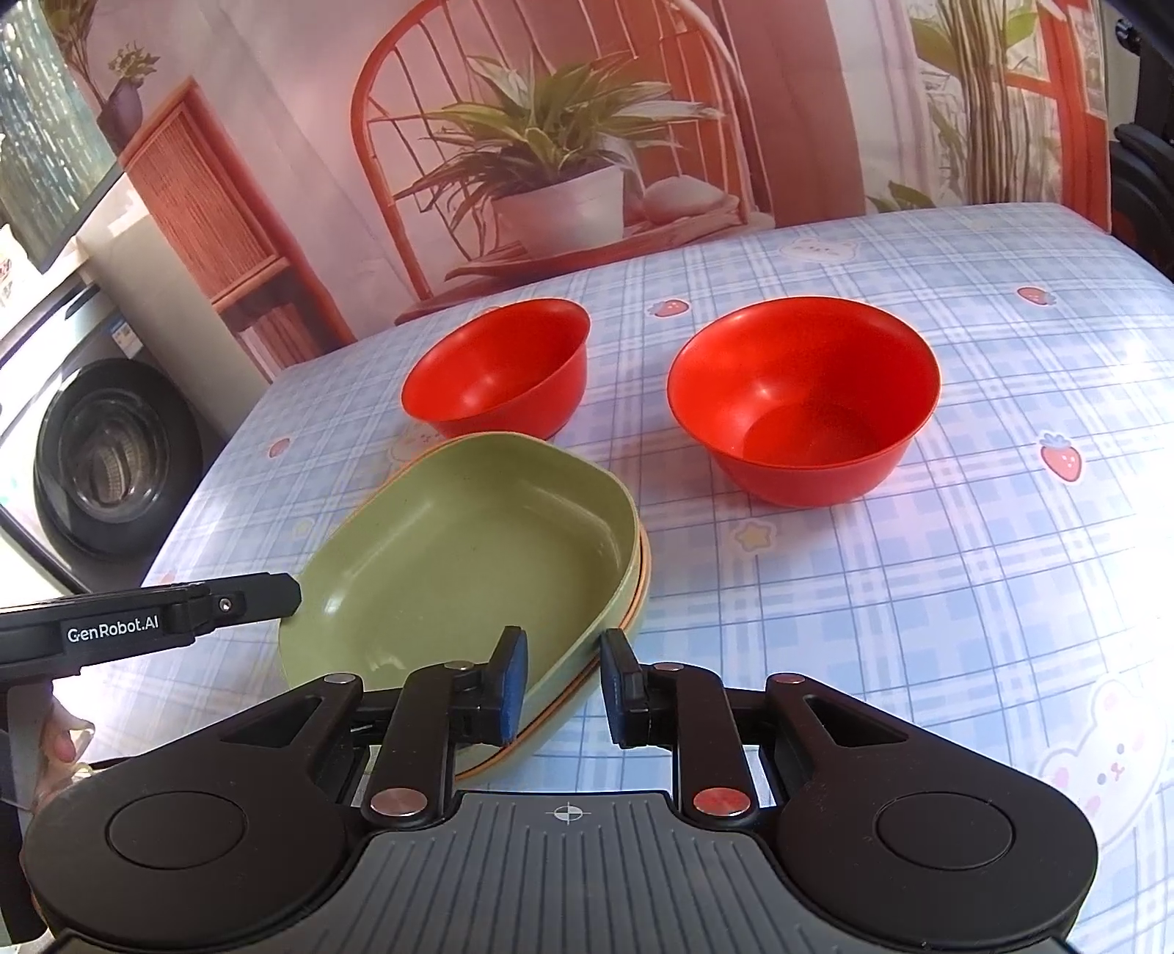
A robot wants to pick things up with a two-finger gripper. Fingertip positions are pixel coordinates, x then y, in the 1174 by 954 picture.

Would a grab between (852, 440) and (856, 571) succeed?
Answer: Yes

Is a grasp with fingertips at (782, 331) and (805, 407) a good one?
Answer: Yes

